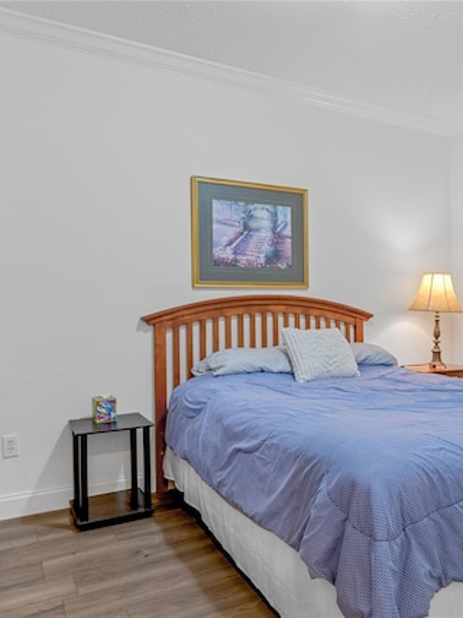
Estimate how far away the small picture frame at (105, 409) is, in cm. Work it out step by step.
Opposite edges: (103, 395), (103, 424)
True span ~ 16.0 cm
Apparent span = 424 - 395 = 29 px
Focal length ~ 510 px
Distance = focal length * true span / apparent span = 510 * 16.0 / 29 = 281.4 cm
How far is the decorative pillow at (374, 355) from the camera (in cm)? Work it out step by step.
Opposite edges: (354, 356), (396, 358)
True span ~ 28.7 cm
Apparent span = sqrt((396 - 354)**2 + (358 - 356)**2) = 42 px
Distance = focal length * true span / apparent span = 510 * 28.7 / 42 = 348.5 cm
